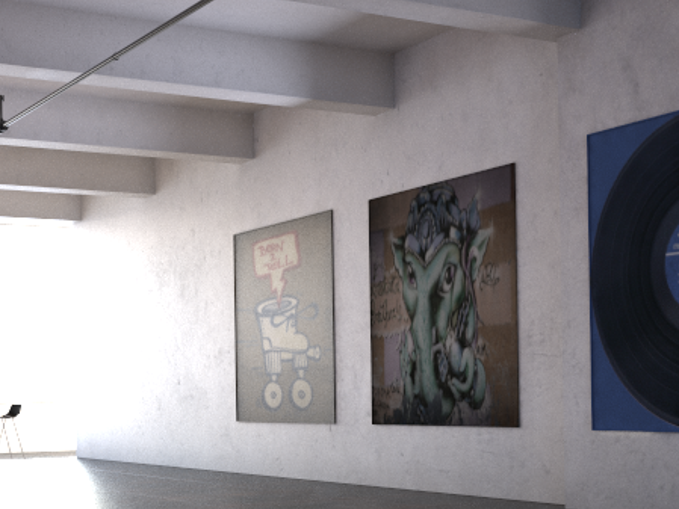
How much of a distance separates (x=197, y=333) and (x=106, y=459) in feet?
11.9

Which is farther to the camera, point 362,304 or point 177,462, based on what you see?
point 177,462

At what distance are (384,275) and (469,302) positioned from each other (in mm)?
1391

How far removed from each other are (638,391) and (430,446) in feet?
9.83

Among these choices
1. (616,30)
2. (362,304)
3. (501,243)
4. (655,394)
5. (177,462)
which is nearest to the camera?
(655,394)

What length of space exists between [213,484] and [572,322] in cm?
489

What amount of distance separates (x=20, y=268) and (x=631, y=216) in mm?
15121

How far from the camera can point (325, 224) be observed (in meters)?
13.4

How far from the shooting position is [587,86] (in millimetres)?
9681

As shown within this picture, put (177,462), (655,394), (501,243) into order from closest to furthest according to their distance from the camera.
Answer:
(655,394)
(501,243)
(177,462)

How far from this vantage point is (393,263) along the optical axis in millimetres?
12279

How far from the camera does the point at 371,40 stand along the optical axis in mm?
11954

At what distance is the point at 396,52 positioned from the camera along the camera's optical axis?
12371mm

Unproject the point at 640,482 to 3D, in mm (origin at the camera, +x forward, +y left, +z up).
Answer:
(8974, -2055, -1553)

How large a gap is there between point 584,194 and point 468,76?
7.04 ft

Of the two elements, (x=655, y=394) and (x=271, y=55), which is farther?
(x=271, y=55)

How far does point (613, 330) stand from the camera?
928cm

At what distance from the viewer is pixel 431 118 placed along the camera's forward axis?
11844 millimetres

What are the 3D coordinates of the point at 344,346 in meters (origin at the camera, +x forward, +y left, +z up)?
(13.03, -0.05, -0.90)

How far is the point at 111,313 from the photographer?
18701 millimetres

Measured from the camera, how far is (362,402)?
1269 cm

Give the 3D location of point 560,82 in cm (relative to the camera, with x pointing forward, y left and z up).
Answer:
(995, -162, 126)

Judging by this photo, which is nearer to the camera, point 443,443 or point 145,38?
point 145,38
